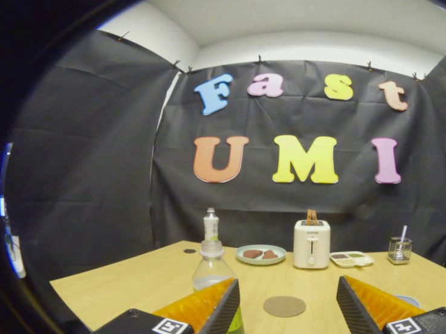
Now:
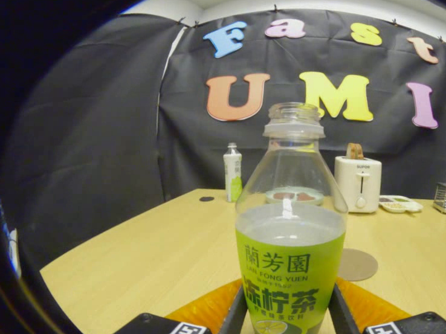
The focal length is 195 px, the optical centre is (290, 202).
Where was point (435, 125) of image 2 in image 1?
[398, 179]
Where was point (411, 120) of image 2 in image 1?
[374, 178]
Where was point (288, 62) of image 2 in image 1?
[265, 124]
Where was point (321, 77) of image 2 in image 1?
[293, 141]
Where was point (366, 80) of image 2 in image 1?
[334, 141]
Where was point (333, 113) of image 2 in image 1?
[302, 177]
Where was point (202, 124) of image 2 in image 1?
[188, 183]
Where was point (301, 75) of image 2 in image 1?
[275, 139]
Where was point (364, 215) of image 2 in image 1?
[316, 270]
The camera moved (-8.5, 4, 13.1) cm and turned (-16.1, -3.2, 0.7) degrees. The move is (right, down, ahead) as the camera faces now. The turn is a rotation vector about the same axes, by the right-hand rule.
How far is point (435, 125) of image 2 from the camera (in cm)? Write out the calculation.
In image 1: (398, 179)
Lens distortion: too large to triangulate
Depth by eye: about 69.7 cm
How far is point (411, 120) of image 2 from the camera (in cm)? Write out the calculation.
In image 1: (374, 178)
Lens distortion: too large to triangulate
Depth by eye: about 71.1 cm
